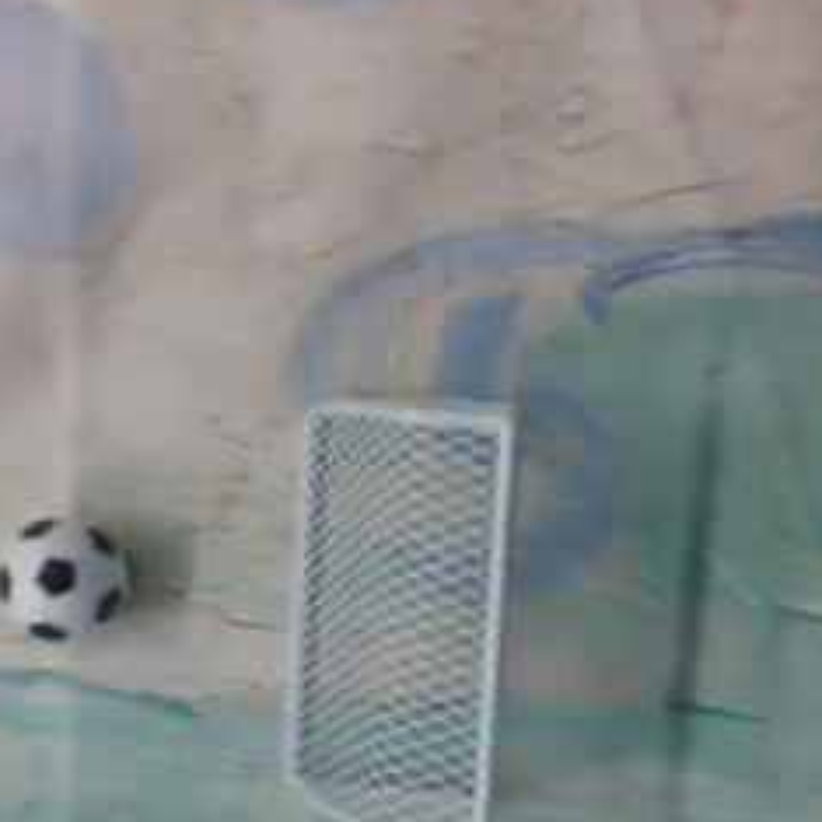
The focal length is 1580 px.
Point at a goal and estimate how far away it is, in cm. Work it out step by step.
Location: (404, 627)
Edges: (295, 621), (501, 633)
Span in the image = sqrt((501 - 295)**2 + (633 - 621)**2) = 206 px
Real span ~ 5.8 cm
Depth = focal length * real span / span in the image = 1580 * 5.8 / 206 = 44.5 cm
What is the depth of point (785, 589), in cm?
43.3
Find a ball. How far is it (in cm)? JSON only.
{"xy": [61, 575], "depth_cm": 42.0}
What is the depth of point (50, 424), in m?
0.448
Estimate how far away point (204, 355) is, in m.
0.442
